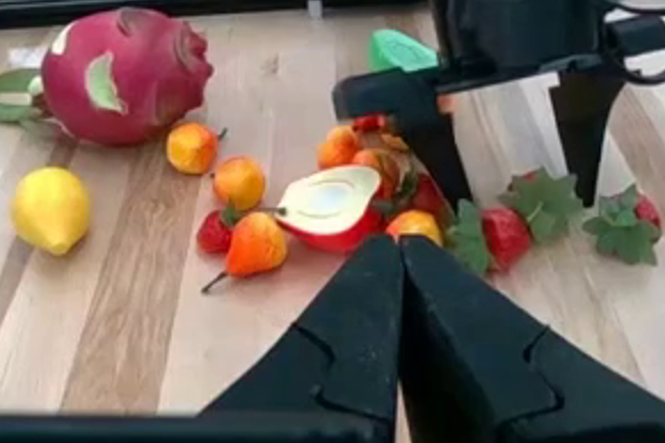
Would a finger opening of 0.062 meters be too small for the yellow lemon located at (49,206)? Return a boolean. False
Give the horizontal direction the yellow lemon has to move in to be centred in the image. Right.
